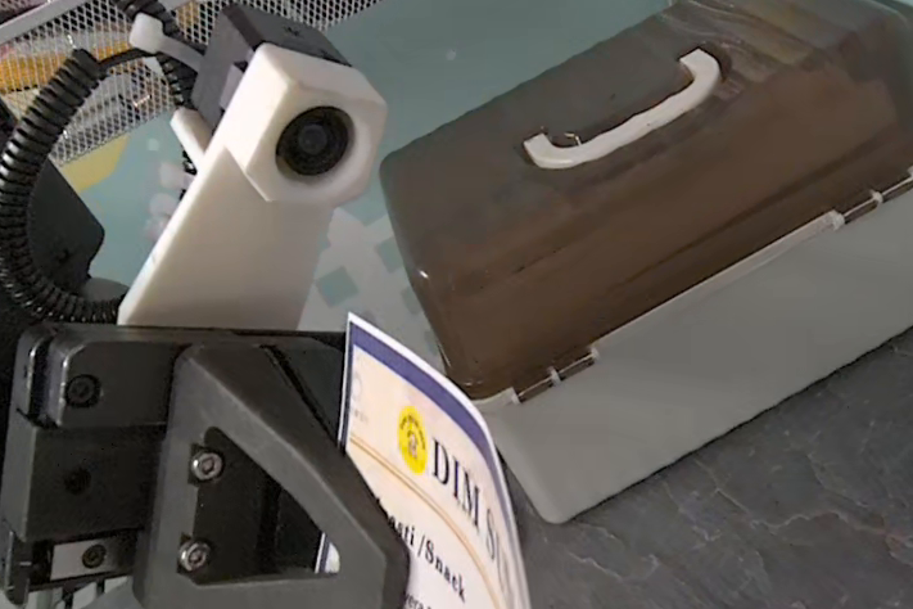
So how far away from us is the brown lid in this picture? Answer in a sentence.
Its depth is about 48.9 centimetres.

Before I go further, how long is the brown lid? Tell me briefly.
31.1 centimetres end to end.

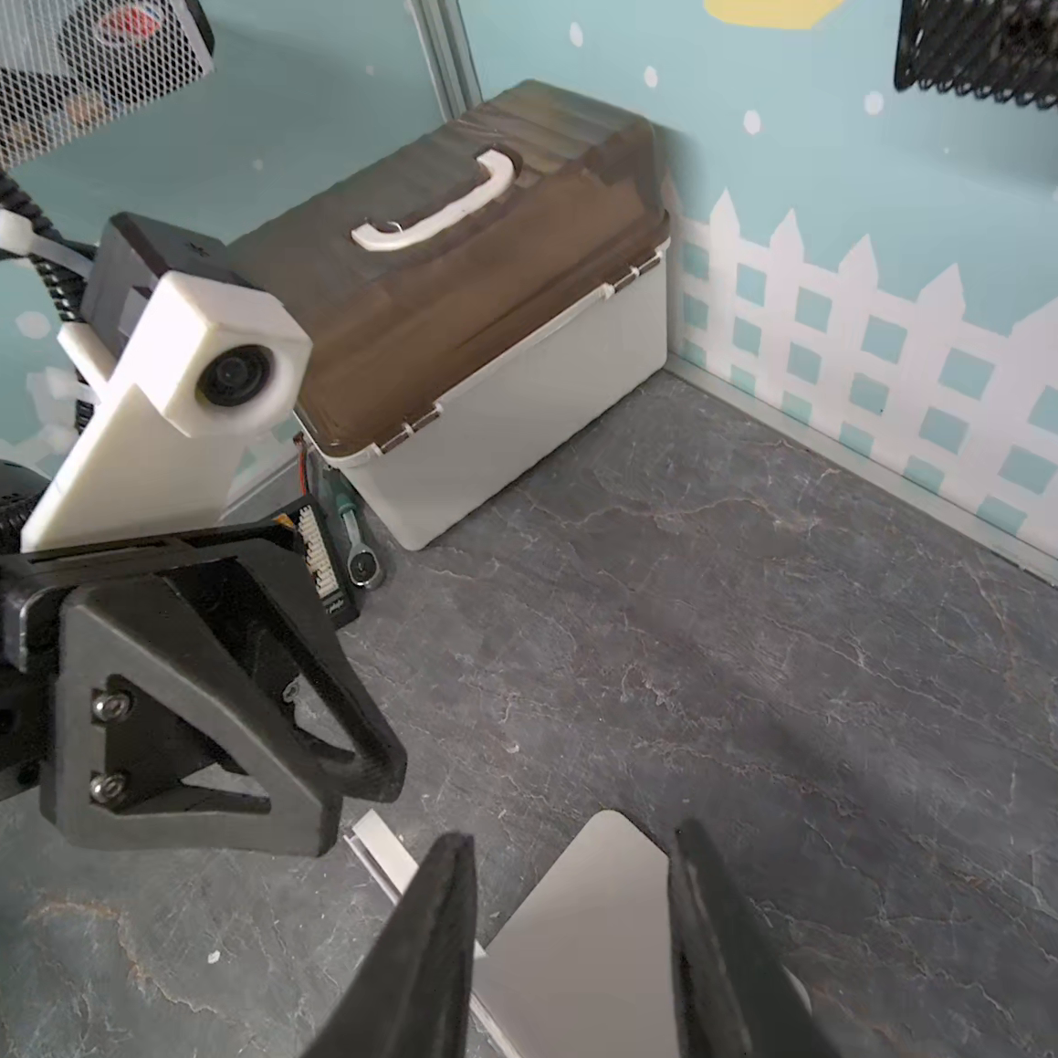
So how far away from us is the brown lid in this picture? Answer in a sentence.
Its depth is about 41.7 centimetres.

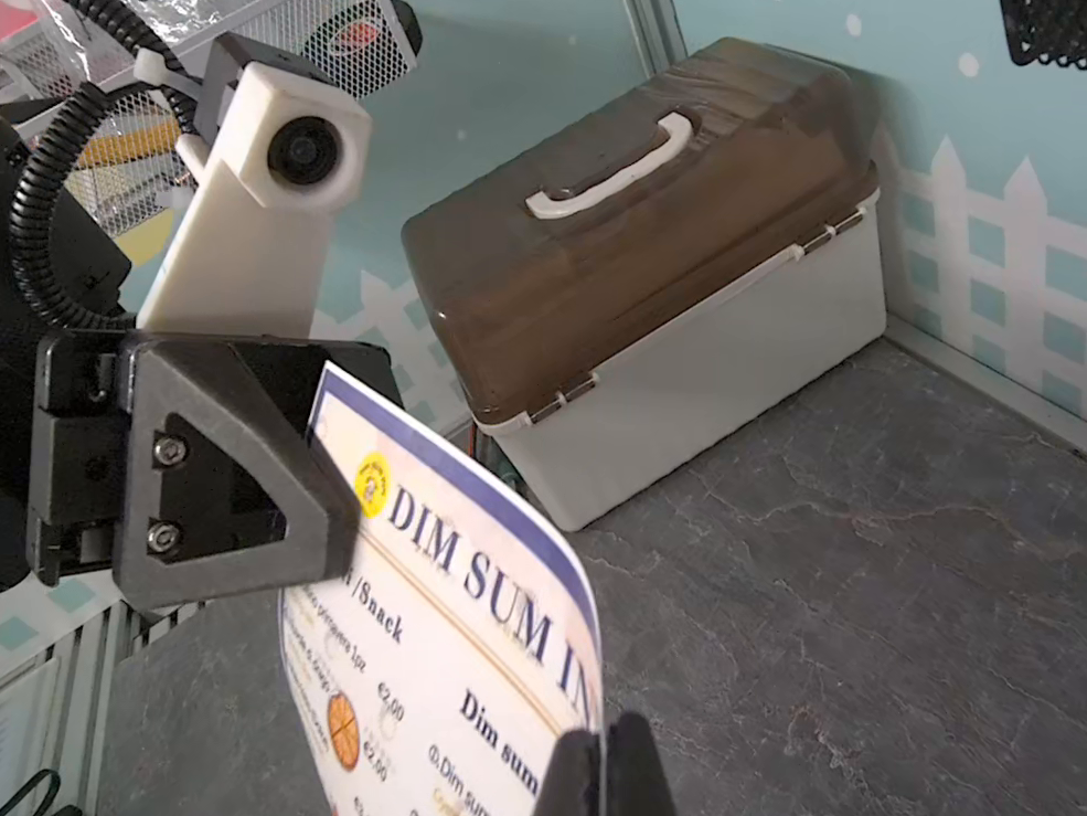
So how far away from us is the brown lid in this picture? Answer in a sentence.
Its depth is about 47.7 centimetres.

